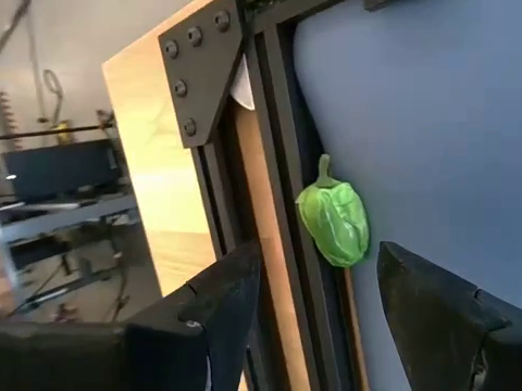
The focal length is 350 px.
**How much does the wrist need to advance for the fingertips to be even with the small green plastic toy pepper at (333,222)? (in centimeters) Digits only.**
2.9

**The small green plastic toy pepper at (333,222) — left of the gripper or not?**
No.

